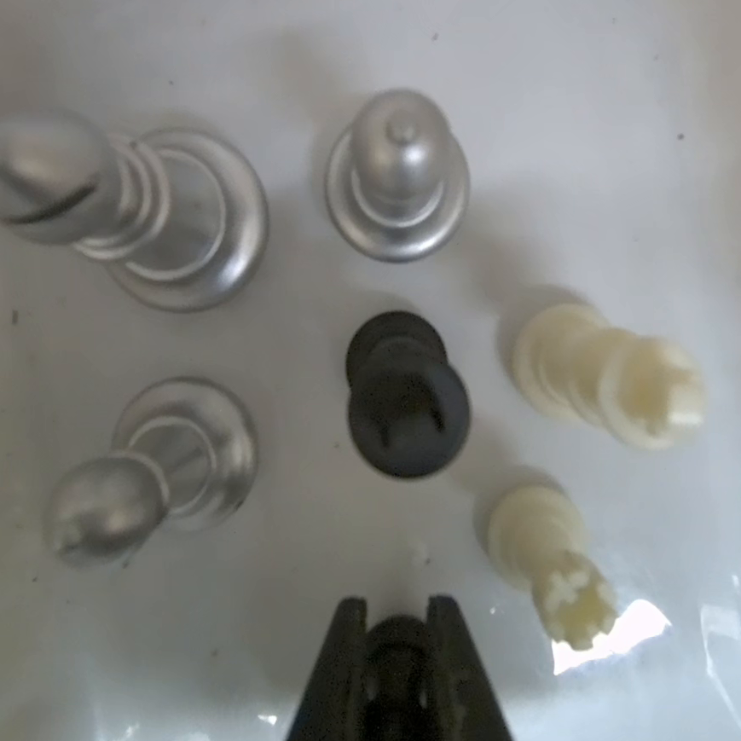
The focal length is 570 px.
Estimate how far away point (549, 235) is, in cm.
10.6
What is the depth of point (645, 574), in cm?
10.9
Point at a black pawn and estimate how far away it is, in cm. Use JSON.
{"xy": [410, 403], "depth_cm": 6.5}
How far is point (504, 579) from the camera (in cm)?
10.4
